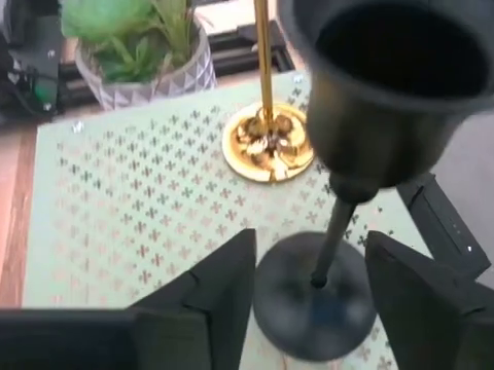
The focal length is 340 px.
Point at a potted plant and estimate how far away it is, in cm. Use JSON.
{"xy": [143, 54], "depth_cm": 30.4}
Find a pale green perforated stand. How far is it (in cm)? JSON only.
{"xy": [143, 200], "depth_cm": 21.2}
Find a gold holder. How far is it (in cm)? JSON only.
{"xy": [267, 148], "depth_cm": 21.6}
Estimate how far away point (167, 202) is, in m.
0.212
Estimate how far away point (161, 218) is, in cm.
20.7
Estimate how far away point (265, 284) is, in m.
0.177
